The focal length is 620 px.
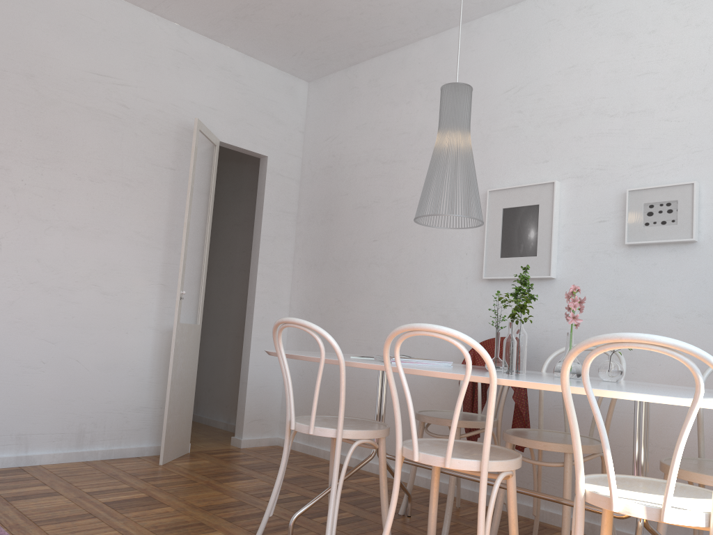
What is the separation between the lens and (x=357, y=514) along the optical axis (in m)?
3.04

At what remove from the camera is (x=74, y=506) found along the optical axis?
2.83 metres

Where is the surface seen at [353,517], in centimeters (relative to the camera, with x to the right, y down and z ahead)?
(-2, 115, 298)

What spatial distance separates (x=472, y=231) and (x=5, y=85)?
9.20ft

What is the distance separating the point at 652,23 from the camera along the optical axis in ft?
10.1

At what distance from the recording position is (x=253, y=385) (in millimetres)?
4626

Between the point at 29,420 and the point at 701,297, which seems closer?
the point at 701,297

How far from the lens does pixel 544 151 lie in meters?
3.42

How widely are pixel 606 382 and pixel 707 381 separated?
0.86m

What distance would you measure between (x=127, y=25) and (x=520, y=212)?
9.06 ft

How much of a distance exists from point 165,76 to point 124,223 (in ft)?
3.45

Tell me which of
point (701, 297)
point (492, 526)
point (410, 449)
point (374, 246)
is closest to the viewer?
point (410, 449)

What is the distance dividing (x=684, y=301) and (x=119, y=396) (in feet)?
10.7

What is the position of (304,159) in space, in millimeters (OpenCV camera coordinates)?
(-417, -951, 4962)

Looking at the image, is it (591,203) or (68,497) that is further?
(591,203)

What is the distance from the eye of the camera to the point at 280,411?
4792mm

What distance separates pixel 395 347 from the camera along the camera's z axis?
197 cm

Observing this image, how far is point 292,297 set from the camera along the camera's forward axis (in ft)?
16.0

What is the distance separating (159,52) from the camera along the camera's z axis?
4.14 metres

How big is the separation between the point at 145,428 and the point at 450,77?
9.89ft

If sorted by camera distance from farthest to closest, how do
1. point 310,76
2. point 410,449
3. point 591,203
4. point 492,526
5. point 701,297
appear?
point 310,76, point 591,203, point 701,297, point 492,526, point 410,449

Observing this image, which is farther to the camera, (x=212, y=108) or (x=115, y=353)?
(x=212, y=108)

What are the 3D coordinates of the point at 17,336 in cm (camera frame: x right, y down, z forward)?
(-193, 33, 350)
